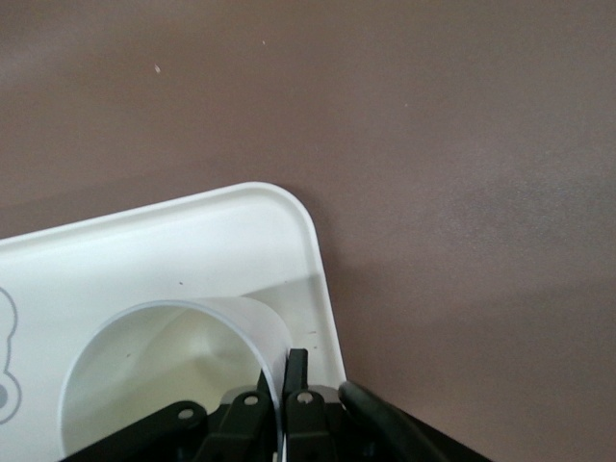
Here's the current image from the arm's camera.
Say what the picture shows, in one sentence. A black gripper has its fingers on either side of a white cup's wall, over a white tray with rounded corners on a plain brown surface.
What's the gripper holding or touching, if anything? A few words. the rim of a white cup
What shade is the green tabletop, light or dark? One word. Brown
Find the depth of the cup at (164, 376). 0.175m.
